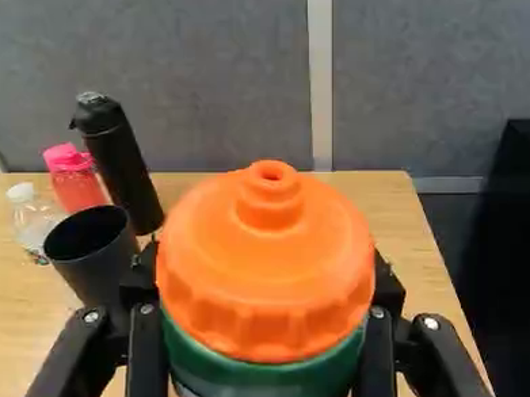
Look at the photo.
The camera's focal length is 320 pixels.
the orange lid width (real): 0.06 m.
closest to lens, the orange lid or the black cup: The orange lid.
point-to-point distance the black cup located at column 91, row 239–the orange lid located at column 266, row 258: 0.38 m.
